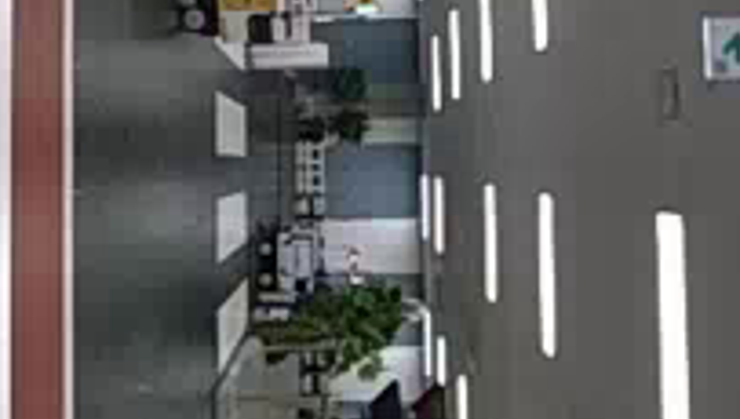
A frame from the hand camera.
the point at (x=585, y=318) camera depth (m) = 5.75
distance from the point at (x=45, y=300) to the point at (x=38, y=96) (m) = 0.79
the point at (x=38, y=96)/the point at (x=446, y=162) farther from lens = point at (x=446, y=162)
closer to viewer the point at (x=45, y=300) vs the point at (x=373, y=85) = point at (x=45, y=300)
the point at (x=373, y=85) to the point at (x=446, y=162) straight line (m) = 1.52
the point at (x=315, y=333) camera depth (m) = 8.99
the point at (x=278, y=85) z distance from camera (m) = 10.08
